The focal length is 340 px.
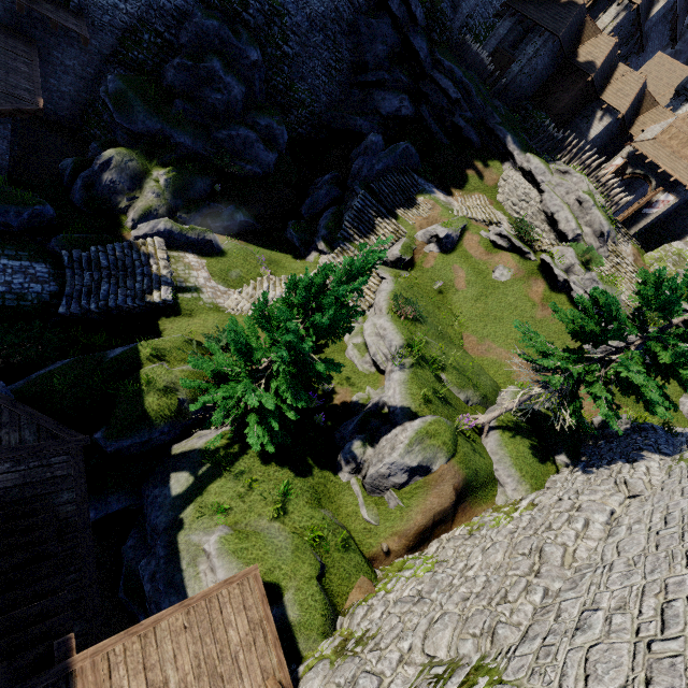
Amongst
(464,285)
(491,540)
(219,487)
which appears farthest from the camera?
(464,285)

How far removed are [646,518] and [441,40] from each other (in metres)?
33.8

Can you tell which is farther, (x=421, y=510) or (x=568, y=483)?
(x=568, y=483)

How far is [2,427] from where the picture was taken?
796 centimetres

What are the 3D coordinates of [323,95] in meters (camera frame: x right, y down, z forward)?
(-1.60, -18.96, 26.20)

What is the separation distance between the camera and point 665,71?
1781 inches

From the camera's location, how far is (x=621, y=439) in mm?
13633

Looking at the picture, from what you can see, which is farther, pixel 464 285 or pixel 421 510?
pixel 464 285

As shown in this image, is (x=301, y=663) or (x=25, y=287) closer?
(x=301, y=663)

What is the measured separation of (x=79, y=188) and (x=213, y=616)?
819 inches

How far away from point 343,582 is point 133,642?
16.5 feet

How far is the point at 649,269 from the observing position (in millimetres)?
27797

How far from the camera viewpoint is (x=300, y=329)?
9172 mm

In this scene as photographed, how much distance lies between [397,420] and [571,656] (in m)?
7.15

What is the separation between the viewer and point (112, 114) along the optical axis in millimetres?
19297

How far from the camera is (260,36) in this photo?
21.9m

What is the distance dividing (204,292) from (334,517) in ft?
38.0

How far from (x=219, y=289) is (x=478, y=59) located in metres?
28.7

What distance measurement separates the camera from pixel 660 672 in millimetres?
3645

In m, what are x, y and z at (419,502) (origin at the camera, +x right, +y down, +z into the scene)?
(2.28, 4.78, 10.37)

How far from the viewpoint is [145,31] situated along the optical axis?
1966 cm

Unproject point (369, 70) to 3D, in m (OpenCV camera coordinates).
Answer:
(1.89, -20.45, 25.72)

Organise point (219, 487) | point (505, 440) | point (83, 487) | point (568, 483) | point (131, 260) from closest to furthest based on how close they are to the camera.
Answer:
point (83, 487)
point (219, 487)
point (568, 483)
point (505, 440)
point (131, 260)
